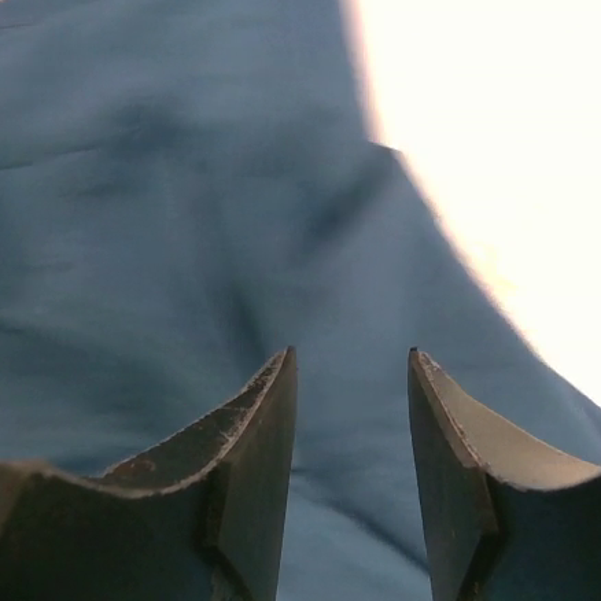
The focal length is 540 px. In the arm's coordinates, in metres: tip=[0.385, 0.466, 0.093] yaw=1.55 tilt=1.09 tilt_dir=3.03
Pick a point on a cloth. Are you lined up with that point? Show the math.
Cloth: at (165, 203)
Going straight down, the gripper lands at: (326, 373)
Gap right in the image ≈ -0.062 m
Gap up in the image ≈ 0.061 m
Image right, in the arm's axes = (cos(yaw), sin(yaw)) = (cos(1.55), sin(1.55)) = (0.021, 1.000)
Image up, in the arm's axes = (-sin(yaw), cos(yaw)) = (-1.000, 0.021)
Move = gap right × image right + gap up × image up = -0.062 × (0.021, 1.000) + 0.061 × (-1.000, 0.021) = (-0.062, -0.061) m
Target = tip + move = (0.385, 0.466) + (-0.062, -0.061) = (0.323, 0.405) m
Length of the move = √((-0.062)² + (-0.061)²) = 0.087 m
Lined up (within 0.02 m)? 0.087 ≥ 0.02, so no
